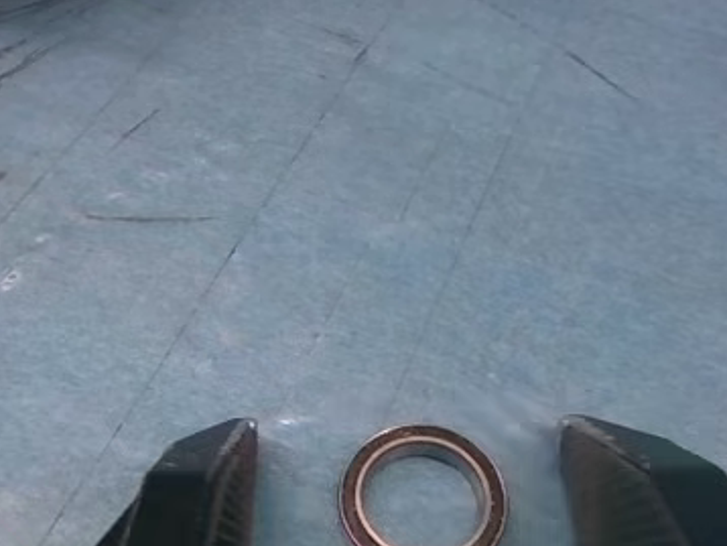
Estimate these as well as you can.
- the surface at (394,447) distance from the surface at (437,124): 0.071 meters
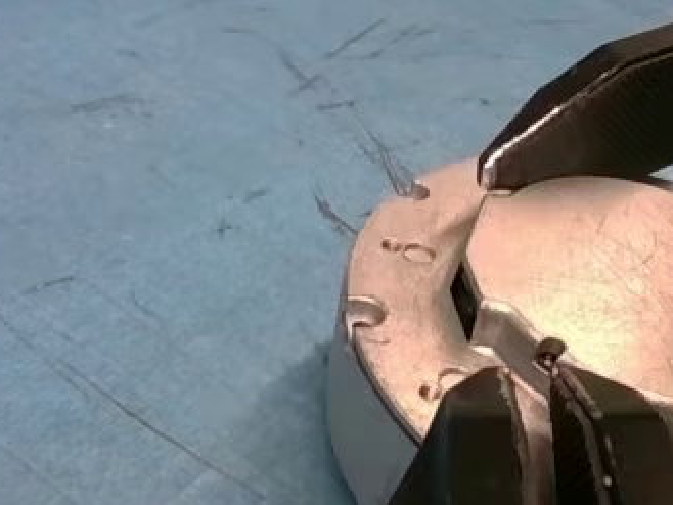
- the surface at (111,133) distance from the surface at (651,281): 0.131 meters
